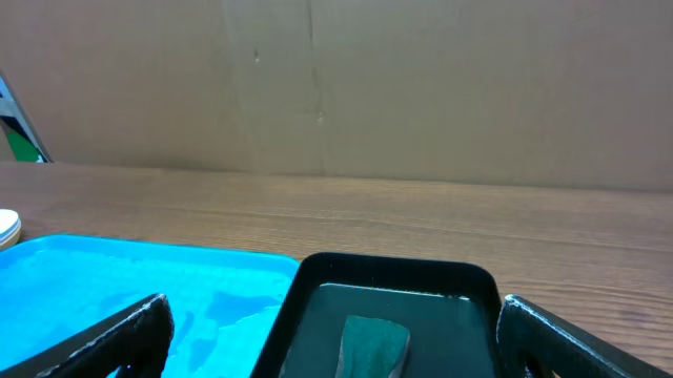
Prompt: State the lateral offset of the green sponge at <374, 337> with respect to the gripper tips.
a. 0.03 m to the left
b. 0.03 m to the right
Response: b. 0.03 m to the right

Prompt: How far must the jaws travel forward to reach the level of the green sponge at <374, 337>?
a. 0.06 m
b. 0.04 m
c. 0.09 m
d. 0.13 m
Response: d. 0.13 m

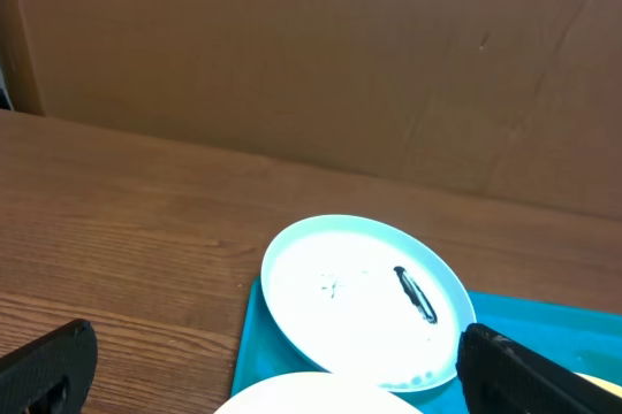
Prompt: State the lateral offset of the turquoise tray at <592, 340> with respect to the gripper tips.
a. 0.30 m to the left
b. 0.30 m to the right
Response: b. 0.30 m to the right

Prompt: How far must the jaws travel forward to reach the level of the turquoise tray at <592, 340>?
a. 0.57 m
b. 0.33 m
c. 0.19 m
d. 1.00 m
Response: c. 0.19 m

